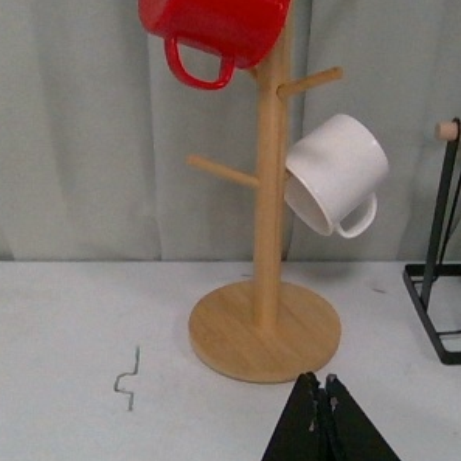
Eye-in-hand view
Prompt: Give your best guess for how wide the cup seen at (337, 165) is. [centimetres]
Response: 8.3 centimeters

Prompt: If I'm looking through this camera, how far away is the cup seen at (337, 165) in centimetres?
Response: 44.2 centimeters

